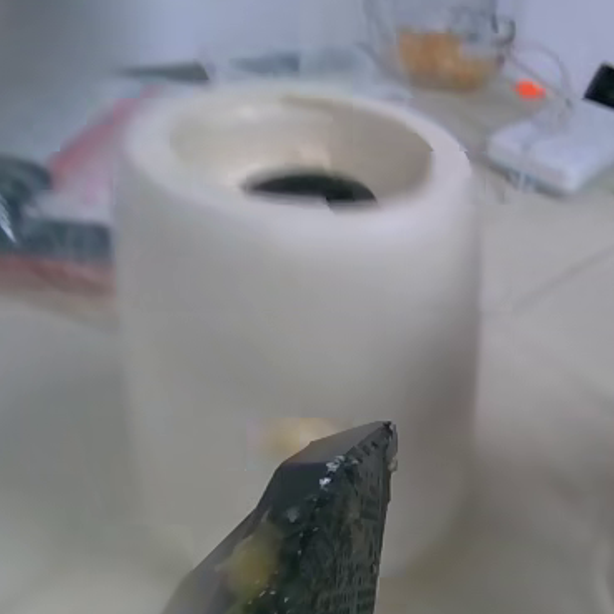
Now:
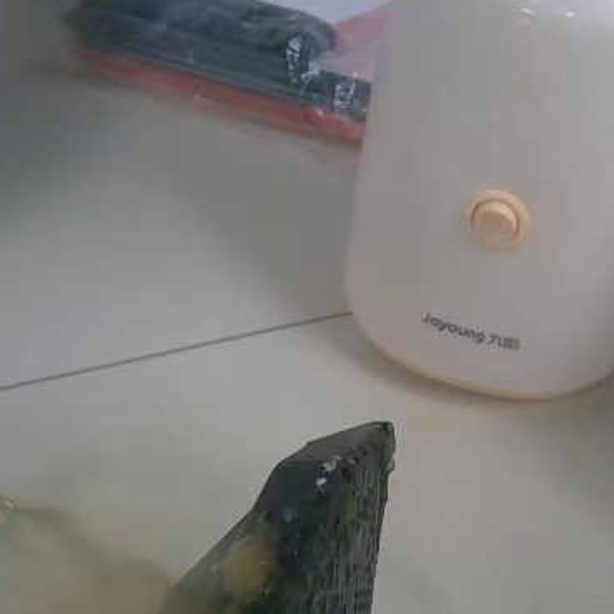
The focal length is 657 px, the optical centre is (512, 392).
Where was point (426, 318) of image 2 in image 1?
hidden
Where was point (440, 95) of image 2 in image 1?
[215, 341]
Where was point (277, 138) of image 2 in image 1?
[3, 300]
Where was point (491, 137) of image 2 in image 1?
[286, 374]
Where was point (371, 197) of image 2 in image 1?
[157, 437]
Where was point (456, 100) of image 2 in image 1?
[236, 344]
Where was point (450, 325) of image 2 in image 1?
hidden
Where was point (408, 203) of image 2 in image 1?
[204, 444]
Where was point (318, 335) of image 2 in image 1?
[127, 570]
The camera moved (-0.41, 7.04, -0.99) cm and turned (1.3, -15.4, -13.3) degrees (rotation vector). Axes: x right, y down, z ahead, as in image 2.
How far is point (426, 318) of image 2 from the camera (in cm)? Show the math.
Match in image 1: hidden, so can't triangulate
Depth ~ 24.8 cm
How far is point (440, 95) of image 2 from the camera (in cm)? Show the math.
Match in image 1: (215, 341)
Lens distortion: small
Without the rotation = (215, 341) rotated by (-1.3, 15.4, 13.3) degrees = (424, 317)
Parallax in y = 317 - 95 = 222 px
Pixels from centre = 317 - 392 = -75 px
Depth = (focal length * move down - pixels from centre * move ahead) / parallax = (657 * 7.04 - (-75) * (-0.99)) / 222 = (4625.28 - 74.25) / 222 = 4551.03 / 222 = 20.5 cm
